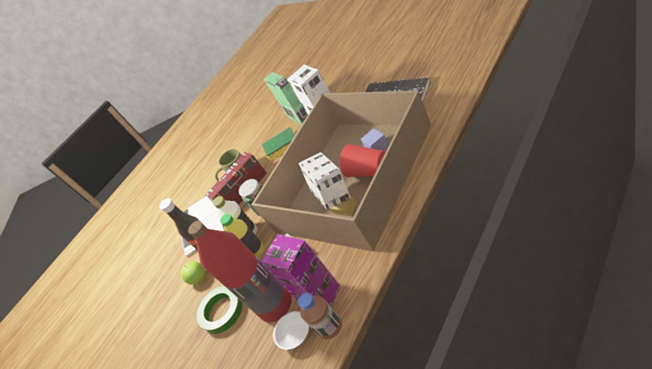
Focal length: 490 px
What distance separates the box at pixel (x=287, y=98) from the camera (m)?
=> 1.45 m
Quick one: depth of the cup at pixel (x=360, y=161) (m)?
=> 1.20 m
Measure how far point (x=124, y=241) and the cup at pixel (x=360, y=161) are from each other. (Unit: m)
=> 0.83 m
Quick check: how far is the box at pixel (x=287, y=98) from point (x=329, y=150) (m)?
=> 0.21 m
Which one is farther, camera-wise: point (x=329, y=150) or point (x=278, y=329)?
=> point (x=329, y=150)
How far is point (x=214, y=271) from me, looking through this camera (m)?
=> 0.94 m
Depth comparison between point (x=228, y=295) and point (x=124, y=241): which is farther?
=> point (x=124, y=241)
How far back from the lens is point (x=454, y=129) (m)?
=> 1.24 m
